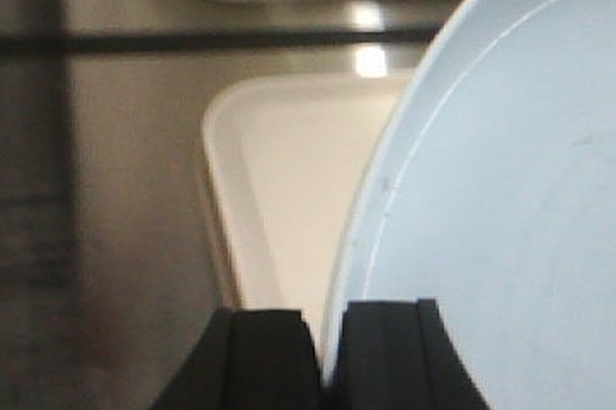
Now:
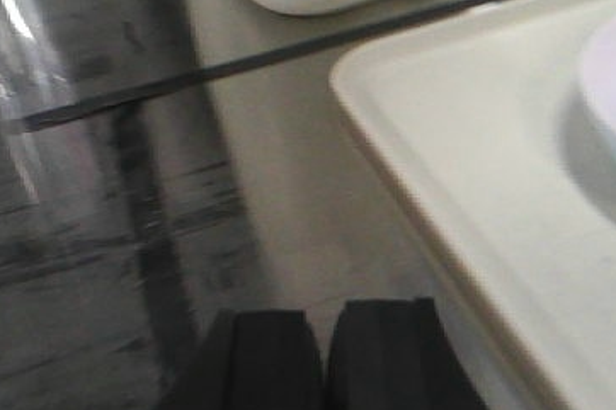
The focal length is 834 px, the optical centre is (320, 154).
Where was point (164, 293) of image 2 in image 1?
out of view
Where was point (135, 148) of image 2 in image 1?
out of view
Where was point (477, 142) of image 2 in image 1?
[337, 259]
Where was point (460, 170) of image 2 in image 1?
[310, 298]
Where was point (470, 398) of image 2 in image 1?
on the gripper
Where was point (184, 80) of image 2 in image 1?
[34, 47]
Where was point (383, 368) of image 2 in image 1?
on the gripper
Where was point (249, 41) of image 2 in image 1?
[124, 9]
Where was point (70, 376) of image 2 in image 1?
out of view
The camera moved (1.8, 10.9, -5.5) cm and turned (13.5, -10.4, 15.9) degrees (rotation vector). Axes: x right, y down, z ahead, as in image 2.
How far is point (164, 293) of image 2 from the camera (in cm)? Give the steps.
Match in image 1: out of view, so can't triangulate
Depth ≈ 30.9 cm
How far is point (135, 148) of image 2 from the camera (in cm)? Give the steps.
Match in image 1: out of view, so can't triangulate
Depth ≈ 39.5 cm
